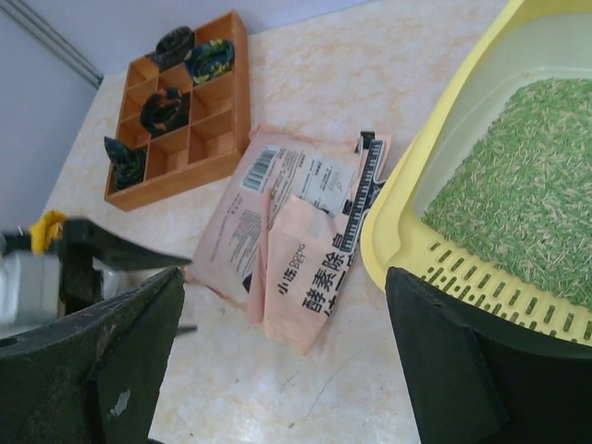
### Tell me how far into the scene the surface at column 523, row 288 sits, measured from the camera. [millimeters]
Roughly 280 mm.

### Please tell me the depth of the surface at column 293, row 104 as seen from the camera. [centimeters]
Maybe 58.3 cm.

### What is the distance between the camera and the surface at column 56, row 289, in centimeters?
It's about 22.7 cm away.

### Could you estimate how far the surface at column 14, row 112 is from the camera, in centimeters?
About 77.3 cm.

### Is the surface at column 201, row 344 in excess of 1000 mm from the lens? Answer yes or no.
No.

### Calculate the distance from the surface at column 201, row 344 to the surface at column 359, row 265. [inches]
roughly 9.1 in

